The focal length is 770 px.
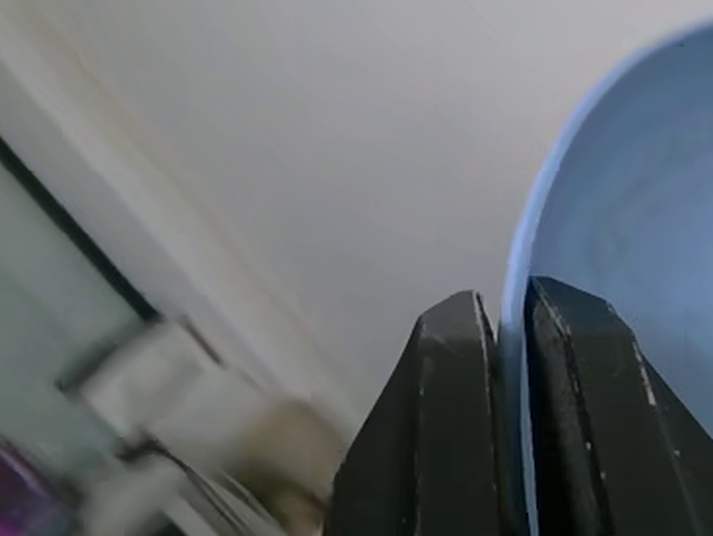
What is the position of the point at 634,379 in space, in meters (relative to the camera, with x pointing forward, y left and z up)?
(0.070, -0.026, -0.011)

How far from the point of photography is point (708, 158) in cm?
13.0

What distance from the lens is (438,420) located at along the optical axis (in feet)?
0.225

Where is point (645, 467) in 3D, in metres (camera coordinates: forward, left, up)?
(0.063, -0.025, -0.017)

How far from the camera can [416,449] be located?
6.7 cm

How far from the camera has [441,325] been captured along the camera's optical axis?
0.082 m

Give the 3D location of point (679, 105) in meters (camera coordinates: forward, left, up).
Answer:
(0.125, -0.055, 0.028)

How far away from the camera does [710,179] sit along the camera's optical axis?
0.131 m

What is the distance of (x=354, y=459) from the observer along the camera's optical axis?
0.069 meters

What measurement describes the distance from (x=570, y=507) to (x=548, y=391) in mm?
13

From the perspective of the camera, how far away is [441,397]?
2.78 inches

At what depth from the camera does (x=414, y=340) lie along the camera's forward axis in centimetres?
7.9

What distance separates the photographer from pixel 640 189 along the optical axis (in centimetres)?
12.3
